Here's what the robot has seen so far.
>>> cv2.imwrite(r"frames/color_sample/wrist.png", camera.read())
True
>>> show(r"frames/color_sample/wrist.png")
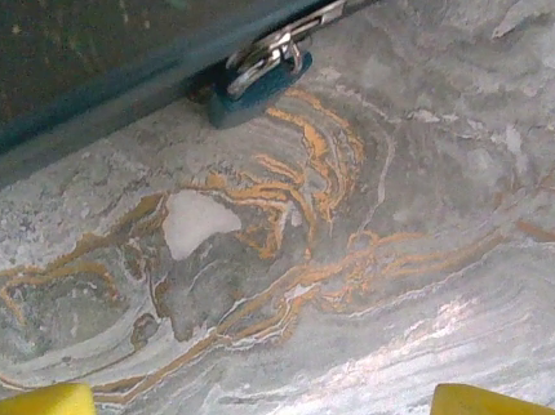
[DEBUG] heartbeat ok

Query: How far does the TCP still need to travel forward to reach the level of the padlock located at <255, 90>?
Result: Measured along the approach axis, the fingertips are short of the padlock located at <255, 90> by 45 mm.
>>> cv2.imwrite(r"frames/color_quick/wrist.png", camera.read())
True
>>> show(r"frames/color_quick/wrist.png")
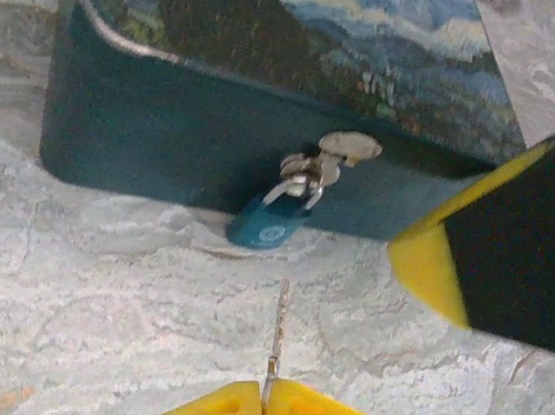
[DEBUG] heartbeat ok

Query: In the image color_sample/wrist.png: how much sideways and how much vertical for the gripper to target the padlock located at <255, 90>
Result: The alignment correction needed for the padlock located at <255, 90> in the tool frame is 0 mm left and 49 mm up.
